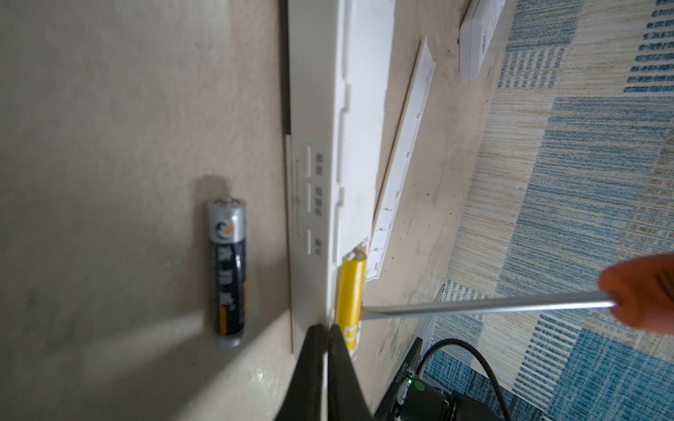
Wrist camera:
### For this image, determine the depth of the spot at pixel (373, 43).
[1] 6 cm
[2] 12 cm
[1]

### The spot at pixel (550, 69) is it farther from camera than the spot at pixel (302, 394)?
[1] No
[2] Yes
[2]

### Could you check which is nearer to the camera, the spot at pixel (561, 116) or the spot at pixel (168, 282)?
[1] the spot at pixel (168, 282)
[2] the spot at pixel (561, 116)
[1]

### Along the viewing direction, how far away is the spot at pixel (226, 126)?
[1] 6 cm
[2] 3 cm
[1]

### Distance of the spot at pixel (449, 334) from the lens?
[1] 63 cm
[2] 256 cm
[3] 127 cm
[1]

